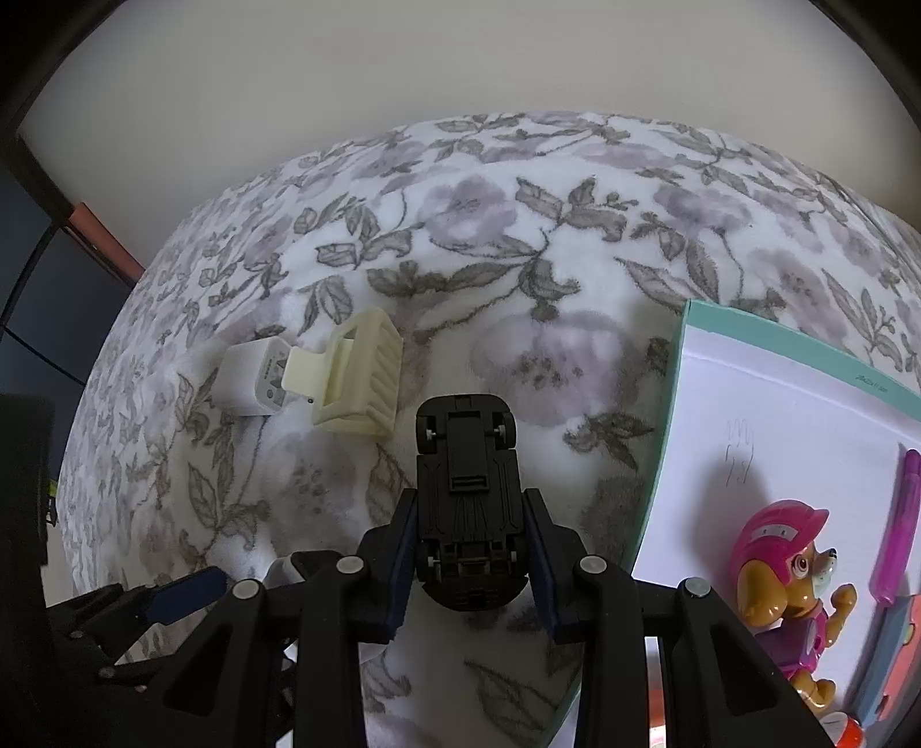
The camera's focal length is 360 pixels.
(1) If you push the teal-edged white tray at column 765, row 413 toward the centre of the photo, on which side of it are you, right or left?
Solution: right
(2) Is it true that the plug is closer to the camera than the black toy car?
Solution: no
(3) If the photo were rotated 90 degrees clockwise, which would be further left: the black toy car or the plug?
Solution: the black toy car
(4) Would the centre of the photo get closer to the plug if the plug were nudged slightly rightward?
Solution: yes
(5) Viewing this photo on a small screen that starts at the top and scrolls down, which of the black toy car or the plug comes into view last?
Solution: the black toy car
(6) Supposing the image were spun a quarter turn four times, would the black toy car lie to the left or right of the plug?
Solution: right
